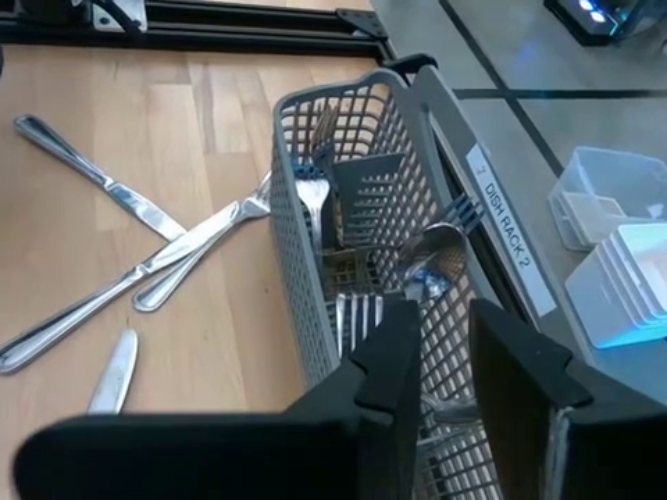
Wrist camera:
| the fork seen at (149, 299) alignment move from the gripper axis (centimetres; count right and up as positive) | (-20.6, -10.7) |
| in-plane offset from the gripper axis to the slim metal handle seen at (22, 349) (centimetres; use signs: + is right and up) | (-27.0, -11.8) |
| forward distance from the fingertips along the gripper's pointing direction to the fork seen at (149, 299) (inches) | 8.8 |
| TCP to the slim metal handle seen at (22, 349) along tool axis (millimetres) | 169 |
